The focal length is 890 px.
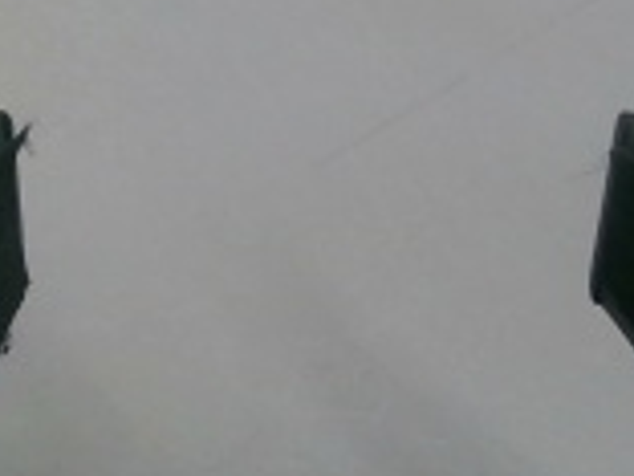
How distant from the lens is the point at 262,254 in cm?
19.9

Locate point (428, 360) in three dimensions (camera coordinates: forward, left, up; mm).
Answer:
(191, -23, -25)

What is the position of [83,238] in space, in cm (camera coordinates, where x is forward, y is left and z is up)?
(18.9, 5.1, 0.0)

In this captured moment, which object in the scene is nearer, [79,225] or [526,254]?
[79,225]

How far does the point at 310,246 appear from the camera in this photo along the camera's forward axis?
8.08 inches

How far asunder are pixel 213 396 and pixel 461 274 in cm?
7.1

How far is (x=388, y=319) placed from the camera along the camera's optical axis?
0.196 metres

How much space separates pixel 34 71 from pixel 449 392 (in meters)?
0.130

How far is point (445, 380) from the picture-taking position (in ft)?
0.621

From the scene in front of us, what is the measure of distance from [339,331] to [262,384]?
2.3 cm

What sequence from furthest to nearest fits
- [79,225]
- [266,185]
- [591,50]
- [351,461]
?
1. [591,50]
2. [266,185]
3. [79,225]
4. [351,461]

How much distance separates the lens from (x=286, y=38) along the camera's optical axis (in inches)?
10.38

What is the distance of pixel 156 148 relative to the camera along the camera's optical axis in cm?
21.5

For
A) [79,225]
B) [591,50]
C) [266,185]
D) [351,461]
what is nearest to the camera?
[351,461]

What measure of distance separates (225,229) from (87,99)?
0.054 meters

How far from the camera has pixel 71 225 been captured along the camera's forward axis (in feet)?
0.624

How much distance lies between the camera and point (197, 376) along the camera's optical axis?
0.173m

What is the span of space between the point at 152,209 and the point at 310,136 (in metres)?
0.053

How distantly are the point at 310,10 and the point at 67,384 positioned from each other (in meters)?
0.159

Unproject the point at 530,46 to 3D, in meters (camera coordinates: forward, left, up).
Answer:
(0.297, -0.071, 0.064)

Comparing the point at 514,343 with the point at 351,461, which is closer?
the point at 351,461

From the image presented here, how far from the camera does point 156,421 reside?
16.3cm
